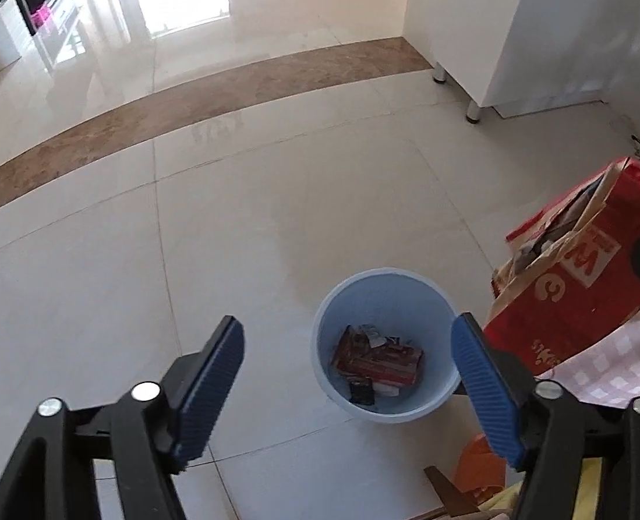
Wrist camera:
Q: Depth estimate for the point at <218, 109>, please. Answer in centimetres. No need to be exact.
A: About 112 cm.
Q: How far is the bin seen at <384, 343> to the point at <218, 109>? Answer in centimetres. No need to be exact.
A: It comes to 93 cm.
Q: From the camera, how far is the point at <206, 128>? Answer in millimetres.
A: That's 1080 mm.
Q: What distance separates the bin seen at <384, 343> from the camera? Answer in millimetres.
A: The bin seen at <384, 343> sits about 708 mm away.
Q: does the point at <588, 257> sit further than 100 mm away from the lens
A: Yes.
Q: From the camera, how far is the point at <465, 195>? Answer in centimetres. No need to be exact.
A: The point at <465, 195> sits about 95 cm away.
